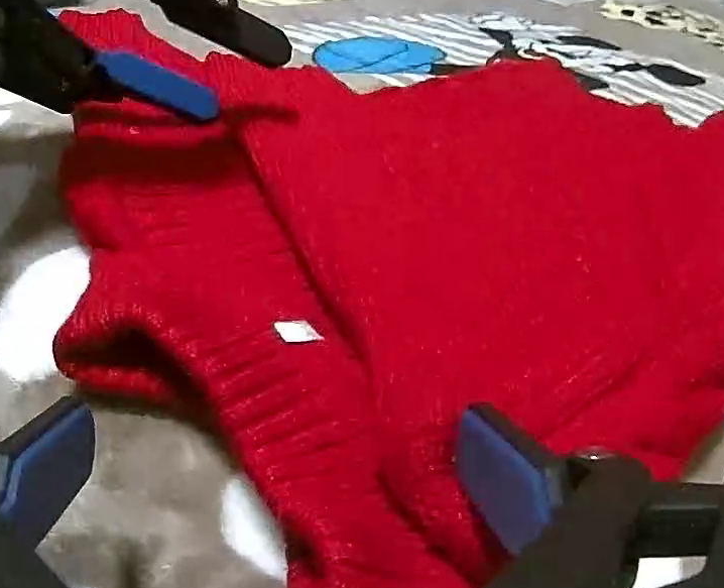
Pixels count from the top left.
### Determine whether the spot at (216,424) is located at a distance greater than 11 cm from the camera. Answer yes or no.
Yes.

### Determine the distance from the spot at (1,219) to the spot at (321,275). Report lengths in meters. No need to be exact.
0.14 m.

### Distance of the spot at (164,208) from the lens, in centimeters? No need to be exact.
26 cm.

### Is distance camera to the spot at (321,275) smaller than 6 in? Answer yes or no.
No.

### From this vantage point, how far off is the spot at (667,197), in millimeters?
298 mm.

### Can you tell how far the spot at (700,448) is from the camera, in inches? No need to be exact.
8 in.

